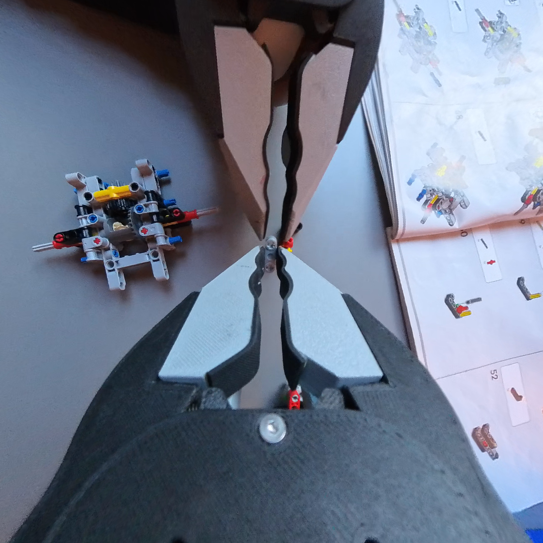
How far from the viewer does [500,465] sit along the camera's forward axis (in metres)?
0.203

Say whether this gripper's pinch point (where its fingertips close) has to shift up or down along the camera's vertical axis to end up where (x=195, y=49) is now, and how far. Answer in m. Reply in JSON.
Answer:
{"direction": "up", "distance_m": 0.081}

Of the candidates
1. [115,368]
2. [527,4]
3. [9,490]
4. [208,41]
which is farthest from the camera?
[527,4]

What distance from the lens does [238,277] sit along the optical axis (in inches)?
4.13

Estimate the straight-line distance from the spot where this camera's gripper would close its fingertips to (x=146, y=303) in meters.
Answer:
0.111

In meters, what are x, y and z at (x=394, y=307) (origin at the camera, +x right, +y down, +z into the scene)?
(0.110, 0.032, 0.203)

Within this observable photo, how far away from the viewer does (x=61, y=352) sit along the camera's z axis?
0.175m

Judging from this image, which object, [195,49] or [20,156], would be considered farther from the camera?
[20,156]

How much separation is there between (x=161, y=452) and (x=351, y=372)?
0.050 metres

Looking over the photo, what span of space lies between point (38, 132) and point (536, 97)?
1.408 feet

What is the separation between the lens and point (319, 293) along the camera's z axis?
96 millimetres

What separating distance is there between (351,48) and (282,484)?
16.4 centimetres

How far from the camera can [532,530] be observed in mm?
207

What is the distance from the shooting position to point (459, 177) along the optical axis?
7.70 inches

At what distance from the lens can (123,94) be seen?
0.187m

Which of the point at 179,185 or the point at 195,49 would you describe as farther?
the point at 179,185

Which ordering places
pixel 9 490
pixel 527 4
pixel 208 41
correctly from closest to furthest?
pixel 208 41 < pixel 9 490 < pixel 527 4

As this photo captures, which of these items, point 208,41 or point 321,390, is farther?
point 208,41

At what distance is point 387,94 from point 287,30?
0.129 meters

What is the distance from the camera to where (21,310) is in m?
0.173

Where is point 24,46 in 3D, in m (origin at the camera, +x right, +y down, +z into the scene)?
(-0.196, -0.178, 0.181)

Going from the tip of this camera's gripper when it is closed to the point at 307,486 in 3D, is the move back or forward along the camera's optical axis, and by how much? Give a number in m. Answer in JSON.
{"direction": "back", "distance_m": 0.111}

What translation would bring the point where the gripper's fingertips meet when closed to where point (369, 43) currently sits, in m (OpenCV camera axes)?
(0.047, -0.095, -0.044)

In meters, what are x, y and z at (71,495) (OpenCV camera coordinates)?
(-0.038, 0.043, 0.043)

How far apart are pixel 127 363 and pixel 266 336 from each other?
0.435ft

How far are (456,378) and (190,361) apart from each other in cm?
24.0

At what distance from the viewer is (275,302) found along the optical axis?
7.61 inches
